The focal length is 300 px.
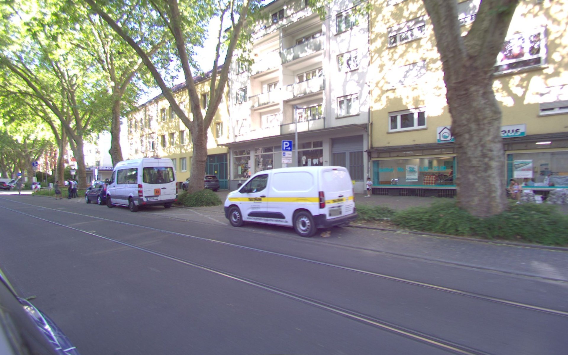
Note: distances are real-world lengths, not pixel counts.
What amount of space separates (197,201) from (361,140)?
474 inches

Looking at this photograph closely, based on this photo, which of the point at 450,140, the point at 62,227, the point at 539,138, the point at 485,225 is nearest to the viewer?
the point at 485,225

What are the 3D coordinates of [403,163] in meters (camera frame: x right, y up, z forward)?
(9.71, 0.99, 23.05)

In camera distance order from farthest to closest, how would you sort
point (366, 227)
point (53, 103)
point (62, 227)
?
point (53, 103) > point (62, 227) > point (366, 227)

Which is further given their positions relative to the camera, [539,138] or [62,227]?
[539,138]

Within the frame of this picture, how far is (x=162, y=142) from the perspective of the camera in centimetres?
4215

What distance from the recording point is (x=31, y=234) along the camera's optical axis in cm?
835

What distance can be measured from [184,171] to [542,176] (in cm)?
3431

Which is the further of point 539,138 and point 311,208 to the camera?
point 539,138

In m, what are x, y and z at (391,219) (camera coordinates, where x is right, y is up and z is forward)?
(3.40, -1.26, 8.93)

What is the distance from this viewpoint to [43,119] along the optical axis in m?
38.3

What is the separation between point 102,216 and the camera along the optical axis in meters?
12.7

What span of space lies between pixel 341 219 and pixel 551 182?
13.7m

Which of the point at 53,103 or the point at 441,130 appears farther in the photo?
the point at 53,103

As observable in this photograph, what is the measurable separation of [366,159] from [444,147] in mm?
4774

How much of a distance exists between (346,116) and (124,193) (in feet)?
50.2

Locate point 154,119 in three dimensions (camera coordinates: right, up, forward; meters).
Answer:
(-18.37, 8.16, 43.45)

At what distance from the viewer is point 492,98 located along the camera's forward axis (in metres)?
6.65

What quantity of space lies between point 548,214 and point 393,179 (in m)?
16.7

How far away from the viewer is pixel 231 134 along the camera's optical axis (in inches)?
1219

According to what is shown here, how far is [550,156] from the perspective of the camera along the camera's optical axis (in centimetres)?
1770

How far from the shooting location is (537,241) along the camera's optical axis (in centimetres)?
600

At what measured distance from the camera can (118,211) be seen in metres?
15.2
